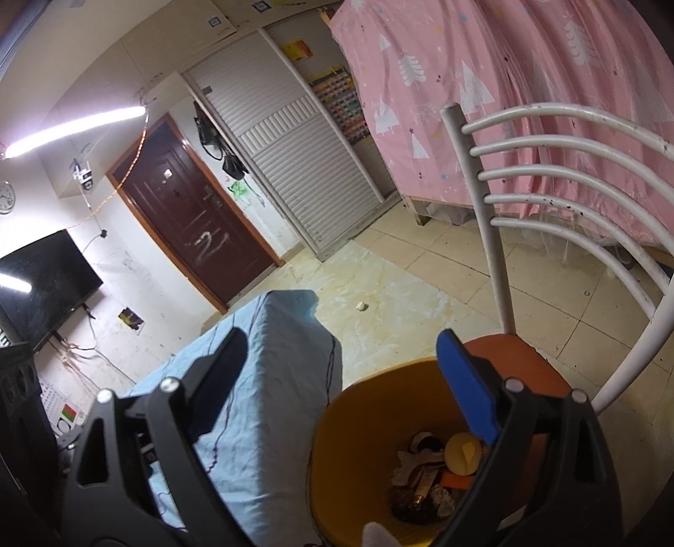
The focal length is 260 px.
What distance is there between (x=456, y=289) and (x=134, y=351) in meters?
2.08

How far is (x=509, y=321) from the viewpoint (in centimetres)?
42.6

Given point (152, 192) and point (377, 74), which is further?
point (152, 192)

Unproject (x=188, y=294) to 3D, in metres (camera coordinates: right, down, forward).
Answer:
(-1.638, 0.315, 2.426)

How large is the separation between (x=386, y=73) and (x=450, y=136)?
3.673 ft

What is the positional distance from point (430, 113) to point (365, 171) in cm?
108.2

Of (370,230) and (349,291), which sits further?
(370,230)

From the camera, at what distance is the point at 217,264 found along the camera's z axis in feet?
8.20

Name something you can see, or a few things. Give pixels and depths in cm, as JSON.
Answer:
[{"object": "small pale crumpled scrap", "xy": [361, 306], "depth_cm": 147.2}, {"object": "yellow bin", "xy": [358, 438], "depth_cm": 31.2}]

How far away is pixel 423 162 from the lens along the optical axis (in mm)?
1262

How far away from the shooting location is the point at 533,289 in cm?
87.2

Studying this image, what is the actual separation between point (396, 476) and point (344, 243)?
196.8 cm

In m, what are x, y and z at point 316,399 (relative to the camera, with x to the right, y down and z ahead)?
(-0.033, 0.174, 0.302)

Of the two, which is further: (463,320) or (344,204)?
(344,204)

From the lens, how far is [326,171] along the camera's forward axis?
1983mm

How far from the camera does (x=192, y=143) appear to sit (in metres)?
2.01

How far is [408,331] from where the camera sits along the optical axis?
1143 millimetres

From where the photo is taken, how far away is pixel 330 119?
1849mm
